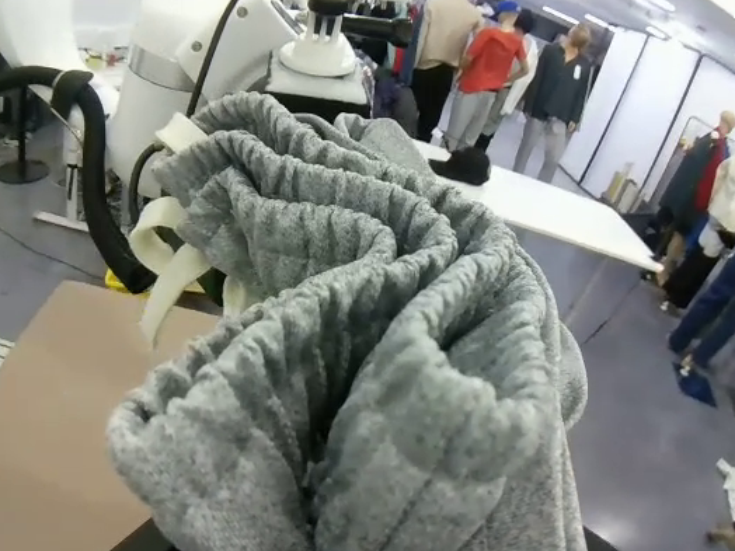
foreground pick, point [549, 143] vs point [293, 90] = Point [293, 90].
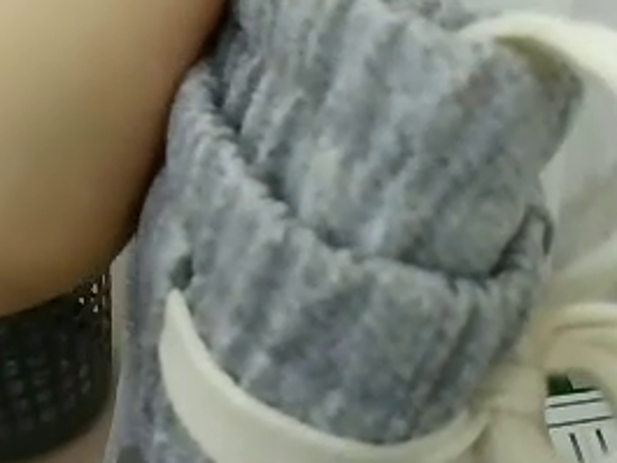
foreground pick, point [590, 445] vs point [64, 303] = Point [64, 303].
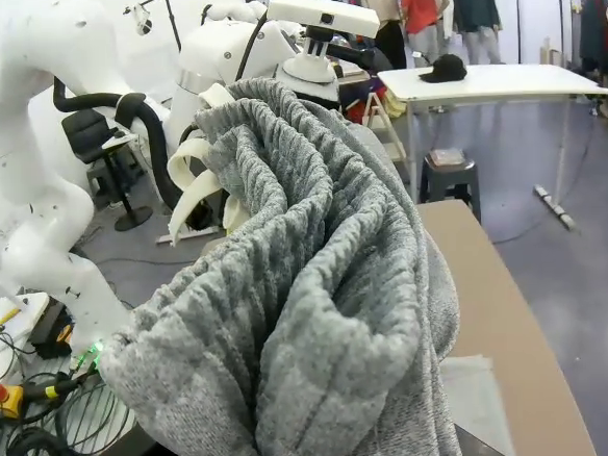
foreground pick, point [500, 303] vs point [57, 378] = Point [500, 303].
